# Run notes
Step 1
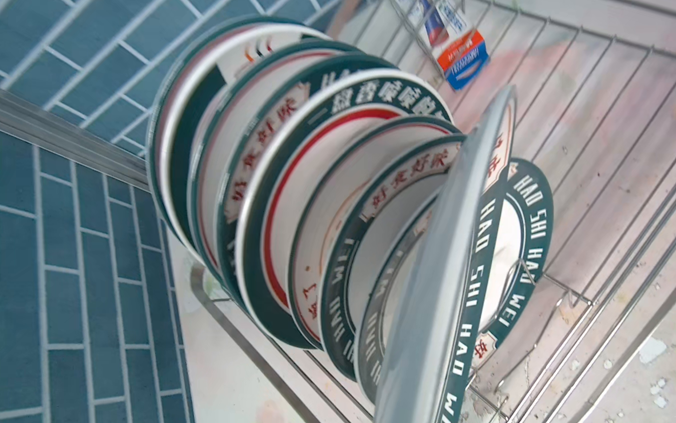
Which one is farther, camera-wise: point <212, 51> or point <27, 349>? Point <27, 349> lies farther out.
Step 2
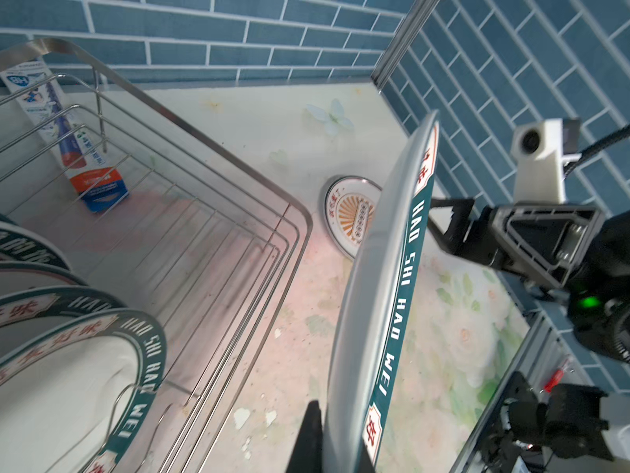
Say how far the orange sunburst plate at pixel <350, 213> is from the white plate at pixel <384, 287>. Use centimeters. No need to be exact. Just about 42 cm.
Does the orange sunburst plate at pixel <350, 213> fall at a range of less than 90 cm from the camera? Yes
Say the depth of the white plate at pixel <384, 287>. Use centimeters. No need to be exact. Depth: 8 cm.
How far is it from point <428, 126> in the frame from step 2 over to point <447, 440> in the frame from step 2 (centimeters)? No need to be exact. roughly 48 cm
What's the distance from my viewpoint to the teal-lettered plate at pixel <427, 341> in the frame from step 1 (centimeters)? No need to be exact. Somewhere near 7 cm.
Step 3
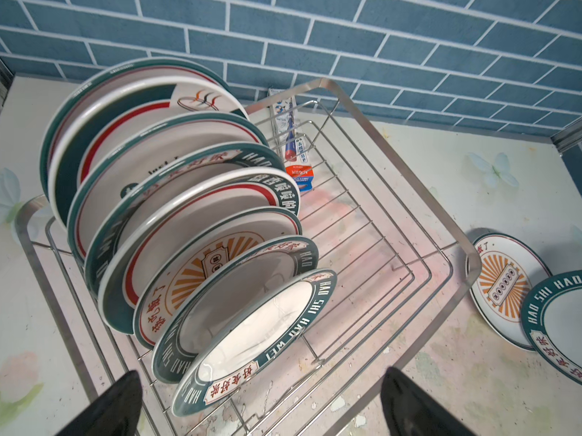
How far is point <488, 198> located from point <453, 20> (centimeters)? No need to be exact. About 31 cm, straight-line.
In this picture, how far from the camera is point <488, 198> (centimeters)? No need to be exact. 54 cm or so.
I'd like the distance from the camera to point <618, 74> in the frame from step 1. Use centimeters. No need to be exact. Point <618, 74> in the frame from step 1 sits about 31 cm away.
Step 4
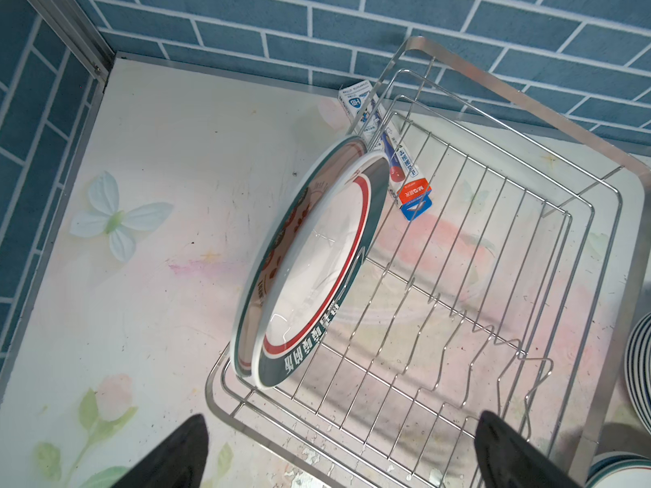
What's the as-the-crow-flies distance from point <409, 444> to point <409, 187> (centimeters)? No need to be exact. My estimate is 30 cm.
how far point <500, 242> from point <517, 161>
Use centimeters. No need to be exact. That's roughly 13 cm.
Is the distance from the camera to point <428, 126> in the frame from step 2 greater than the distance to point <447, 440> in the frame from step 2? No
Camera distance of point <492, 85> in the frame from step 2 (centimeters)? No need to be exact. Roughly 61 cm from the viewpoint.
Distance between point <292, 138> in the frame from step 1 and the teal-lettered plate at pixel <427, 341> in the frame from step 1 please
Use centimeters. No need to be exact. It's about 15 cm.
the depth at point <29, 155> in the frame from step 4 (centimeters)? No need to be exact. 37 cm.
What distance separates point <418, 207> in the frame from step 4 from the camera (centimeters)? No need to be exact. About 38 cm.
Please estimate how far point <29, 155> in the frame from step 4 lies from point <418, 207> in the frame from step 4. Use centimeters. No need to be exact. Just about 50 cm.
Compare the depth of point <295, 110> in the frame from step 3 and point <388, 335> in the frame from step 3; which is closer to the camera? Looks like point <388, 335> in the frame from step 3.
